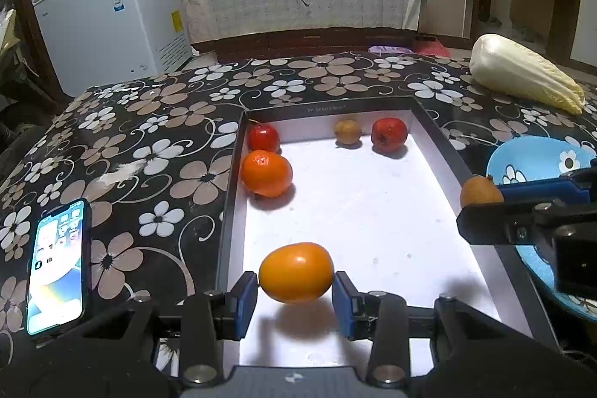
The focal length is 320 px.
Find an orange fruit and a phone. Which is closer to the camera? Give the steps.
Orange fruit: at (266, 172), depth ≈ 24.2 cm
Phone: at (57, 297), depth ≈ 19.9 cm
Depths: 19.9 < 24.2
Closer: phone
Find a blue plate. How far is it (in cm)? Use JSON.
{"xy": [529, 157], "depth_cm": 24.6}
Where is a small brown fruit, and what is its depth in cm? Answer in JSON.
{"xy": [479, 190], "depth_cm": 13.5}
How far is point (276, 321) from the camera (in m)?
0.188
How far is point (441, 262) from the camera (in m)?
0.204
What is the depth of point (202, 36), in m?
1.950
